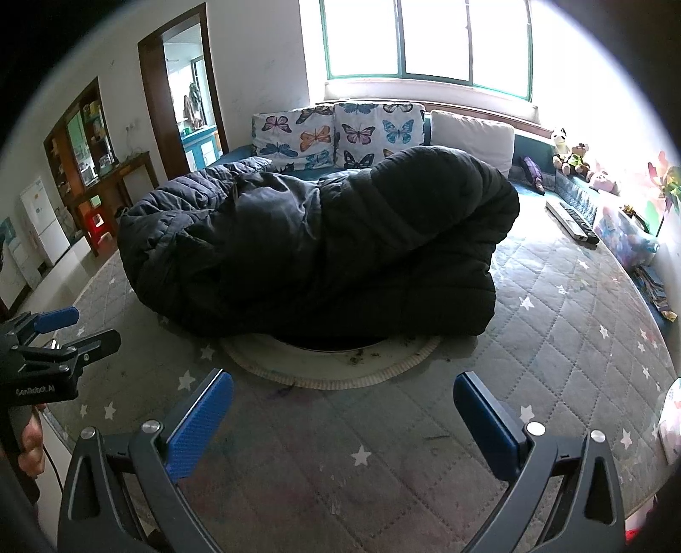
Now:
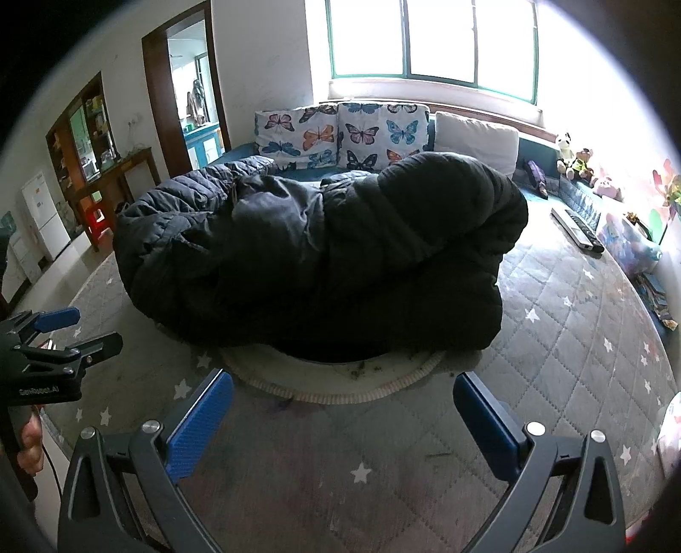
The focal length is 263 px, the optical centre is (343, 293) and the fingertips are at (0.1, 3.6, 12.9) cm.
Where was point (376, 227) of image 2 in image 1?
[369, 219]
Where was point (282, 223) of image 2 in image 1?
[282, 214]
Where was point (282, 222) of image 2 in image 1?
[282, 213]
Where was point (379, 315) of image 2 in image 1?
[375, 303]
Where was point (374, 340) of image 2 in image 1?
[373, 335]
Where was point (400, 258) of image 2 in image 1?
[393, 249]
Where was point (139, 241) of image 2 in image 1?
[144, 238]
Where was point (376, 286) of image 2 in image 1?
[372, 275]
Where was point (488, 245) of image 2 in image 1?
[478, 235]
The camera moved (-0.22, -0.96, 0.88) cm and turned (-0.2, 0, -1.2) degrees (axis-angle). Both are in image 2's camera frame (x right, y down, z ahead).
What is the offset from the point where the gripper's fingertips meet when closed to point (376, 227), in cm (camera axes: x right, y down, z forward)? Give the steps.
In image 1: (369, 219)
Lens distortion: too large to triangulate
Estimated depth ≈ 16.2 cm
Right of the camera = (x - centre x) × depth / focal length = (376 - 343) × 16.2 / 263 = 2.0 cm
Down from the camera = (y - centre y) × depth / focal length = (227 - 293) × 16.2 / 263 = -4.1 cm
From the fingertips = (right, down, depth) - fingertips = (2.0, -4.1, 16.2) - (0.1, 3.6, 12.9) = (1.9, -7.7, 3.3) cm
Between the fingers? no
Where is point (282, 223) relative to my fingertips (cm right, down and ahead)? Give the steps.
In image 1: (282, 214)
Lens distortion: too large to triangulate
Estimated depth ≈ 15.5 cm
Right of the camera ≈ -3.8 cm
Down from the camera ≈ -4.3 cm
From the fingertips = (right, down, depth) - fingertips = (-3.8, -4.3, 15.5) - (0.1, 3.6, 12.9) = (-3.9, -7.9, 2.6) cm
Between the fingers? no
